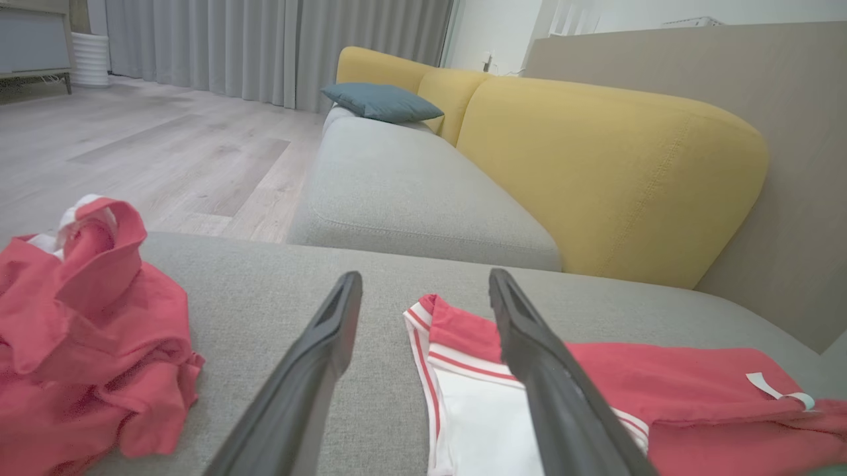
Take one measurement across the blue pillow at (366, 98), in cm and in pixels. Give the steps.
Real size ≈ 65.1 cm
Edges: (322, 89), (443, 115)
Size in the image = √((443 - 322)² + (115 - 89)²) = 124 px
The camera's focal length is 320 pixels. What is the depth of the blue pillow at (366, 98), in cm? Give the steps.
Depth = focal length × real size / size in the image = 320 × 65.1 / 124 = 168.0 cm
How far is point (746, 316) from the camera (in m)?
0.53
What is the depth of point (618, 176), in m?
0.63
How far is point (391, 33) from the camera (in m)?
3.13
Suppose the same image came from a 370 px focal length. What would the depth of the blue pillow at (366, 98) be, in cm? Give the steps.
Depth = focal length × real size / size in the image = 370 × 65.1 / 124 = 194.2 cm
